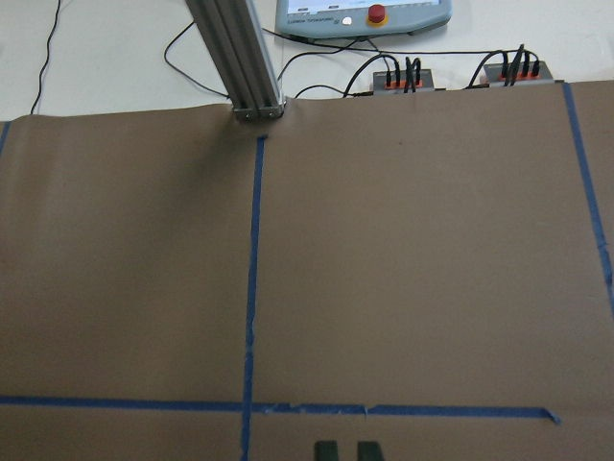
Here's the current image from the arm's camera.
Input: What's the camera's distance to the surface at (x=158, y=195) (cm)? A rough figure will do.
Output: I'd estimate 59 cm.
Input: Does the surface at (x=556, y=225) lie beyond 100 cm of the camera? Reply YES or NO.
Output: NO
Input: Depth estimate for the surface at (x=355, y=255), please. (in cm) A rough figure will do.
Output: Roughly 53 cm from the viewpoint.
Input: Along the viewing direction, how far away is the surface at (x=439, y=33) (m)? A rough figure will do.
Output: 0.76 m, roughly.
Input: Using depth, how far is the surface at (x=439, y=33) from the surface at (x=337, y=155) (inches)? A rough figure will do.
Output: Somewhere around 14 in.
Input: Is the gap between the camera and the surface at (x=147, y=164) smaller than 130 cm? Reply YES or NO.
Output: YES
